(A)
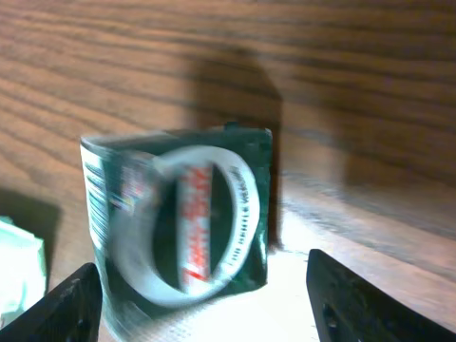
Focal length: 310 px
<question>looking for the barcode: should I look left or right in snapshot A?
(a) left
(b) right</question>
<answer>a</answer>
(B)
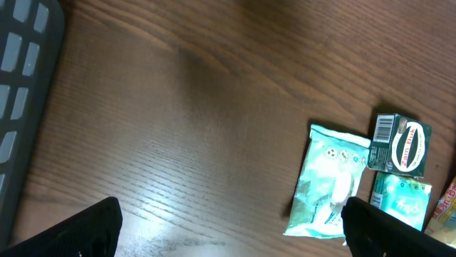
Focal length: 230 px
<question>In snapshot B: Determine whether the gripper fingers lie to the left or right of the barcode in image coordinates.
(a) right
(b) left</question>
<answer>b</answer>
